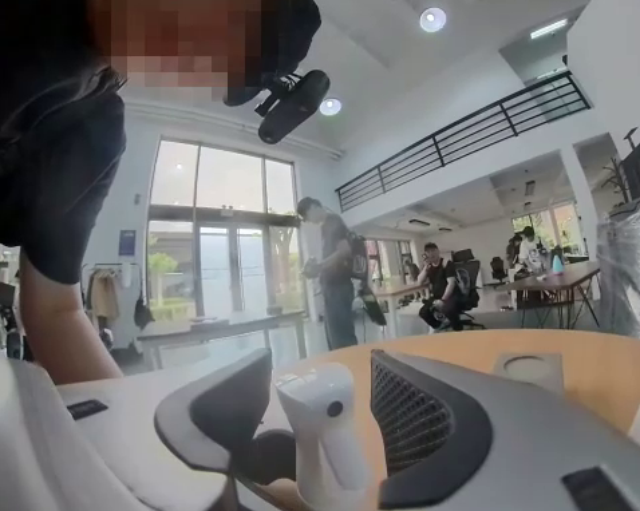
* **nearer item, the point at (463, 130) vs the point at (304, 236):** point at (463, 130)
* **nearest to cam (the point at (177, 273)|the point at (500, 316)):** point at (500, 316)
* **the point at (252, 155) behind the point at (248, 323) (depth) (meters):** 4.18
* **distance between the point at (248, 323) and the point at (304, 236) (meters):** 4.83
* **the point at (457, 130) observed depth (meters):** 3.78
